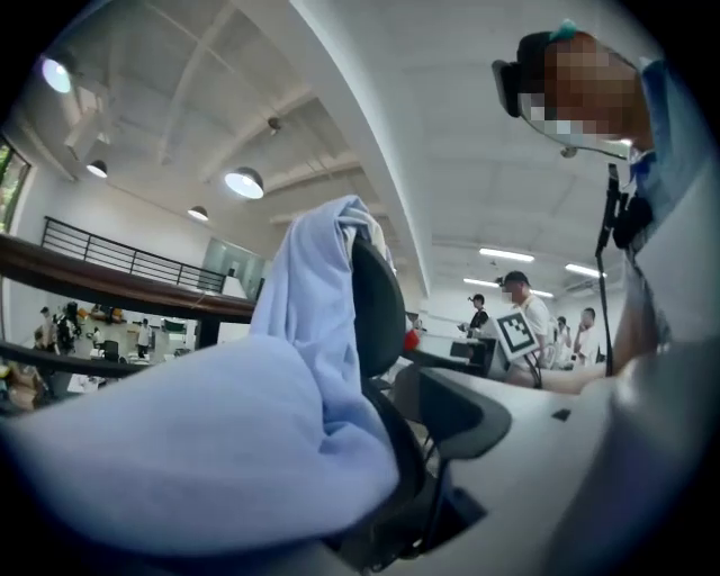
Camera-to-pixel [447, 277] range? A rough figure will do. 6.9 m.
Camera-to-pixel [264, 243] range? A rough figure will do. 6.1 m.
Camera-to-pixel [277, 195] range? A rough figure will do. 4.5 m.
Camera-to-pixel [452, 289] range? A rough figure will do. 6.7 m.
